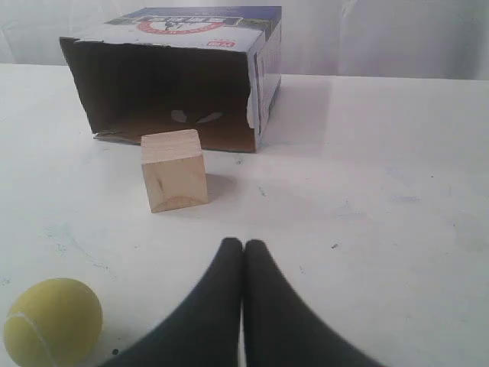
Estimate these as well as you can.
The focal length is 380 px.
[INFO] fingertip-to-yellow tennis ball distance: 17.7 cm.
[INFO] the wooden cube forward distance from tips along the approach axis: 24.9 cm.
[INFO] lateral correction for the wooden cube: Left.
